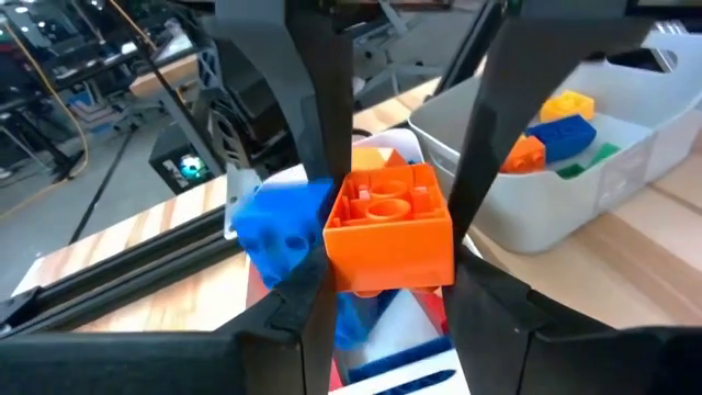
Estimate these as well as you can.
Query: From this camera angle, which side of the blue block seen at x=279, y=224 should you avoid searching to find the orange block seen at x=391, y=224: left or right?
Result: left
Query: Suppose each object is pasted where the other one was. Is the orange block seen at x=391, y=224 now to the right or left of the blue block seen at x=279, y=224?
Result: left
